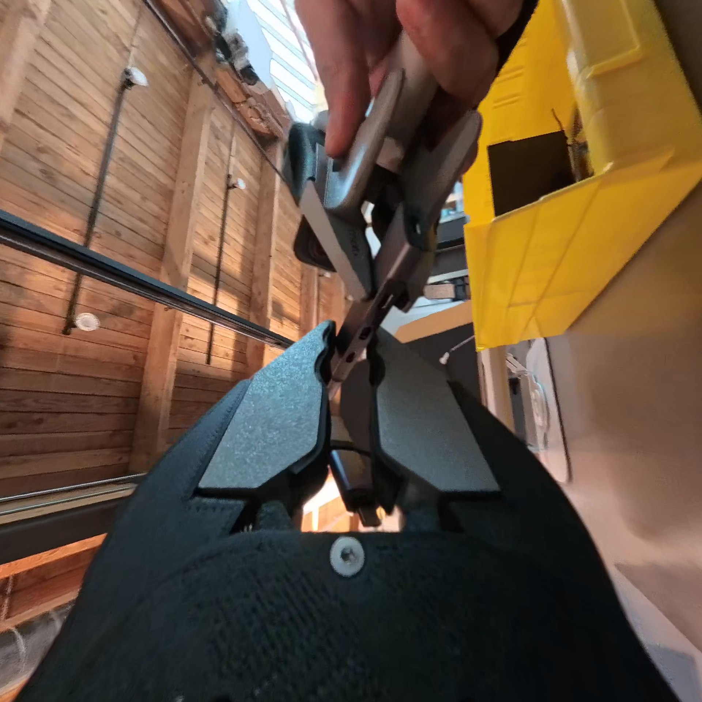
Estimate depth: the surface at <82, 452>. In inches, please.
Estimated at 83.2 in.
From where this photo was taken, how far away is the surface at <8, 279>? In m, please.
Estimated at 1.830 m.
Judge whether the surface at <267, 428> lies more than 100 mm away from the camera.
no
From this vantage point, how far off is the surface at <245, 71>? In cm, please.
Its depth is about 298.0 cm.
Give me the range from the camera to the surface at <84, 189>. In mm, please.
Roughly 2260 mm.
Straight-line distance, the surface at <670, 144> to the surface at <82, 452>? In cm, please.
I get 297.9 cm.
